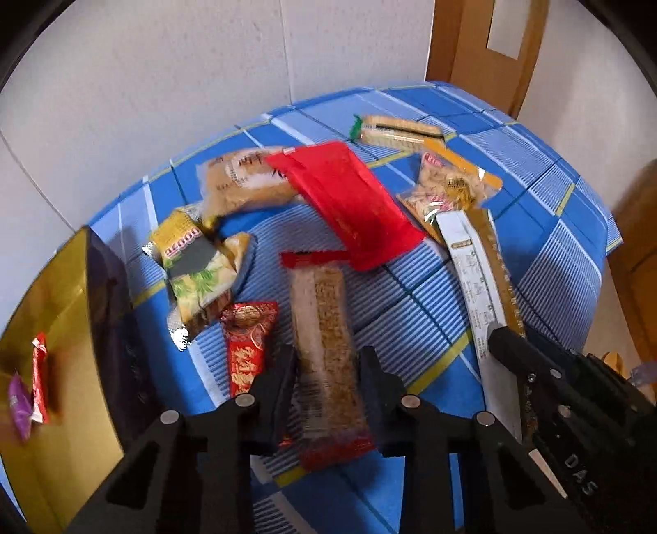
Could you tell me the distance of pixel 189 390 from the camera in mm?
127

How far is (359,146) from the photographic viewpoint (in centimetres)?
22.7

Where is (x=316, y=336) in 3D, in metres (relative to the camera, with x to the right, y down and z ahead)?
(-0.005, 0.023, 0.116)

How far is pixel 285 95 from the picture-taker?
0.305m

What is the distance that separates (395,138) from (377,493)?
286mm

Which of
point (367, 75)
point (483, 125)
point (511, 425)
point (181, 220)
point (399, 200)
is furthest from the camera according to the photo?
point (367, 75)

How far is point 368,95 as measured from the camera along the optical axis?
11.56 inches

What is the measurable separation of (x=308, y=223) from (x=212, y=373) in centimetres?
12.3

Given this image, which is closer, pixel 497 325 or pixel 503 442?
pixel 503 442

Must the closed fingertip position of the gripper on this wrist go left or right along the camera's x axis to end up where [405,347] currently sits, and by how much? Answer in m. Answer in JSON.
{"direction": "right", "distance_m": 0.045}

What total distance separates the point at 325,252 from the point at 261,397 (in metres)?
0.090

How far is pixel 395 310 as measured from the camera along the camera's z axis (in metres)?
0.147

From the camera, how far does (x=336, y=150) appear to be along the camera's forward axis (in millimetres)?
175

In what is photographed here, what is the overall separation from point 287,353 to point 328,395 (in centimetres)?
2.6

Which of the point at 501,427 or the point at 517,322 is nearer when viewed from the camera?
the point at 501,427

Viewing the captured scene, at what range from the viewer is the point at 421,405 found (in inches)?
2.88

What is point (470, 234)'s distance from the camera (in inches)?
5.71

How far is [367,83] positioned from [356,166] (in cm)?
35.5

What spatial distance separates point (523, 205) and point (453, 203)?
118mm

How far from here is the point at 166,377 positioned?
0.427 feet

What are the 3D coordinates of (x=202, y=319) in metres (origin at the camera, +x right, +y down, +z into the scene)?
(-0.066, 0.018, 0.122)

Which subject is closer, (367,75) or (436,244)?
(436,244)

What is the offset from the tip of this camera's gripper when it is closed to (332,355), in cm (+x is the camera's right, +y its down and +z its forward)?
(0.3, -0.3, -1.8)

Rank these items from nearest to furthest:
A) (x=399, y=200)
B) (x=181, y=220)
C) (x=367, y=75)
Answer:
(x=181, y=220) → (x=399, y=200) → (x=367, y=75)

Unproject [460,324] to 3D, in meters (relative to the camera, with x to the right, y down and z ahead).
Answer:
(0.084, 0.024, 0.141)

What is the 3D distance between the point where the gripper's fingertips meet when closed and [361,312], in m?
0.032

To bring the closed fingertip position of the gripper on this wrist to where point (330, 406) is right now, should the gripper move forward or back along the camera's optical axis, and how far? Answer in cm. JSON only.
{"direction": "back", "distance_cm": 2.8}
